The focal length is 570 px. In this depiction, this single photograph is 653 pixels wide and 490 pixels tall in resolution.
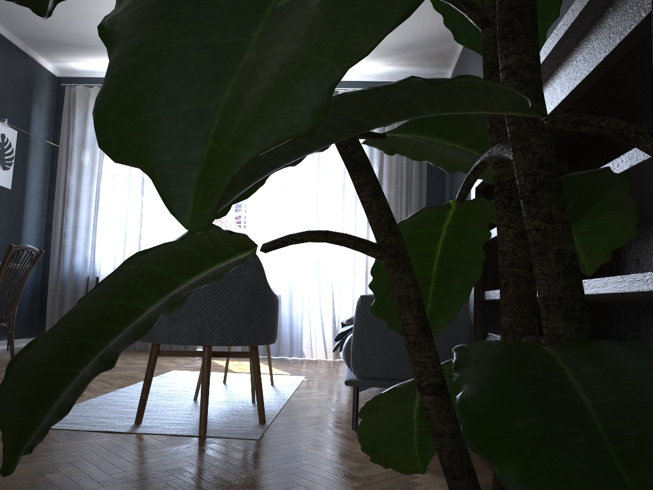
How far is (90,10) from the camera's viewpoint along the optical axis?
16.1 ft

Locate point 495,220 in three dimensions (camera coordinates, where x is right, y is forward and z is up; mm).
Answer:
(117, 392, 23)

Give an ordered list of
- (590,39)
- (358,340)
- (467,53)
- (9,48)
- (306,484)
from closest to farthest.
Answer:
1. (590,39)
2. (306,484)
3. (358,340)
4. (467,53)
5. (9,48)

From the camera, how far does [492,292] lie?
2098mm

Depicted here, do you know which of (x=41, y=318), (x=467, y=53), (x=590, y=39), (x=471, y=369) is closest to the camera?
(x=471, y=369)

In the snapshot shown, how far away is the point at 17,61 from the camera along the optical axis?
5.55 meters

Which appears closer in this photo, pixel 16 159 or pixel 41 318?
pixel 16 159

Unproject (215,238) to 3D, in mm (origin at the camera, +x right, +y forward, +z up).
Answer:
(-57, 290, 8)

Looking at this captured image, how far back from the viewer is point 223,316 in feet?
7.57

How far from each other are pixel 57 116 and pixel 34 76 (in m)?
0.50

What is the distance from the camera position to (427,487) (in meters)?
1.71

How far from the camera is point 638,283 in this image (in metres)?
1.01

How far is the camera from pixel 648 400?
0.17m

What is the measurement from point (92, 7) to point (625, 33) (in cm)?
490

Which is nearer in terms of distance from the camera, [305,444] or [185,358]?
[305,444]

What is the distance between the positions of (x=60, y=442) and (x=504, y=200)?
7.21 feet

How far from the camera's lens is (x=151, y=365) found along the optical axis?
95.8 inches

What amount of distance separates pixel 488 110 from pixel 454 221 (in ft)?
0.45

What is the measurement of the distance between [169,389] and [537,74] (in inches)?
134

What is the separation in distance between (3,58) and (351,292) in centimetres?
400

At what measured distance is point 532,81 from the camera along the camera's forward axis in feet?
0.80

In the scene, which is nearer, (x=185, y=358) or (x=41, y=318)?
(x=185, y=358)

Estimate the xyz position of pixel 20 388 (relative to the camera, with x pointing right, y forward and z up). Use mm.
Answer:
(-142, 263, -63)
